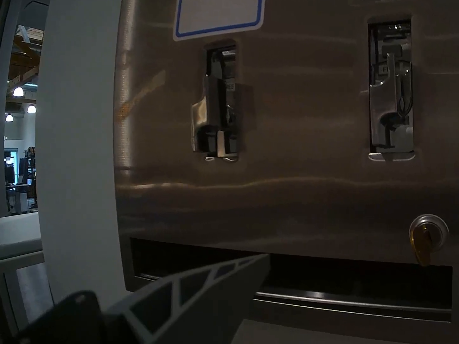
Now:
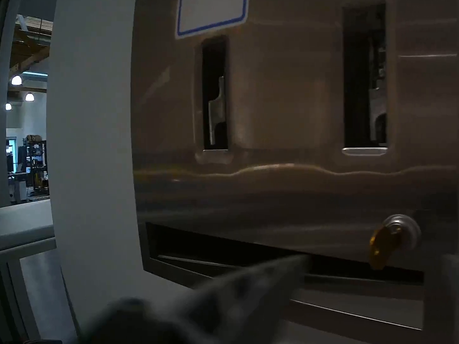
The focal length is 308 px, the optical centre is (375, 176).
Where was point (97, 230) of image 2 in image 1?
[83, 247]
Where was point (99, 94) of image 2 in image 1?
[88, 103]
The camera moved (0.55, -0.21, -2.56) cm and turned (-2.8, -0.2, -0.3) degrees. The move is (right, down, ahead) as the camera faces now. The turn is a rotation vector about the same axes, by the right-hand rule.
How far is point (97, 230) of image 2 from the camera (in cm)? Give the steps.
Match in image 1: (83, 247)
Lens distortion: too large to triangulate
Depth ≈ 36.5 cm
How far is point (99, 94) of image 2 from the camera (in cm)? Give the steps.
Match in image 1: (88, 103)
Lens distortion: too large to triangulate
Depth ≈ 34.2 cm
